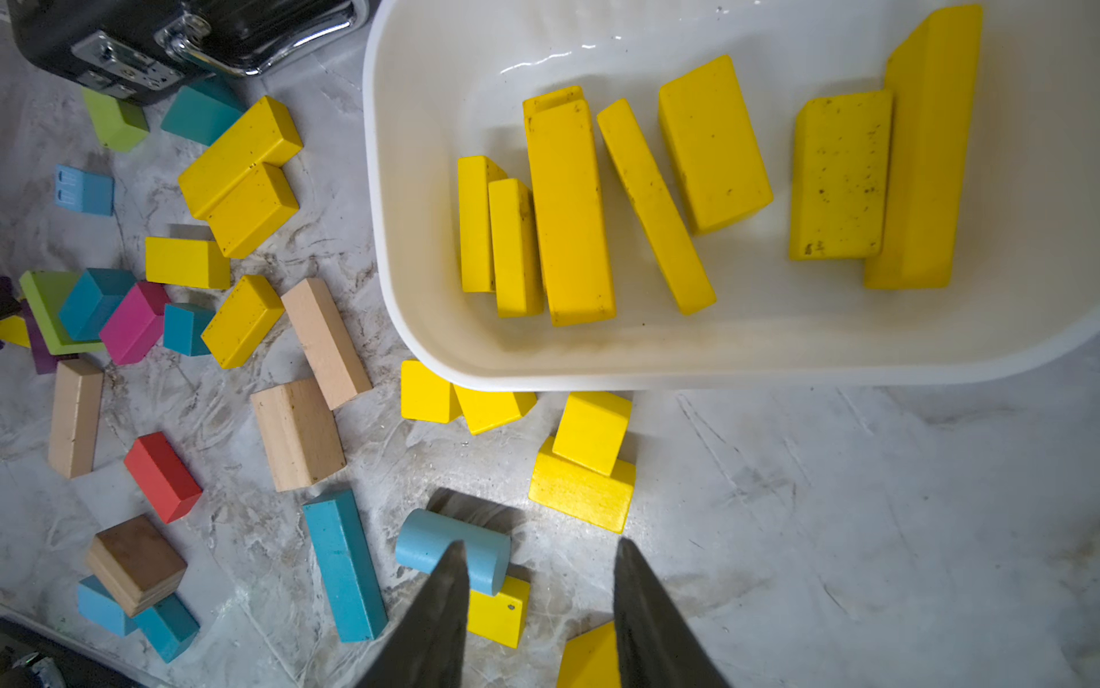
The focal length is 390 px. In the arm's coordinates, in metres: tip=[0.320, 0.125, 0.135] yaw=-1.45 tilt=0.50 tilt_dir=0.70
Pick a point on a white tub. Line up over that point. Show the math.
White tub: at (381, 238)
Where the gripper would land: (598, 448)
Offset right in the image ~ -0.084 m
Offset up in the image ~ 0.087 m
Image right, in the arm's axes = (cos(yaw), sin(yaw)) = (cos(-1.45), sin(-1.45)) = (0.121, -0.993)
Image up, in the arm's axes = (-sin(yaw), cos(yaw)) = (0.993, 0.121)
Move = offset right * image right + offset up * image up = -0.084 * (0.121, -0.993) + 0.087 * (0.993, 0.121) = (0.076, 0.094) m
Target = tip + move = (0.320, 0.125) + (0.076, 0.094) = (0.396, 0.219) m
Distance to move = sqrt(0.076**2 + 0.094**2) = 0.121 m
Already lined up (within 0.02 m)? 0.121 >= 0.02, so no
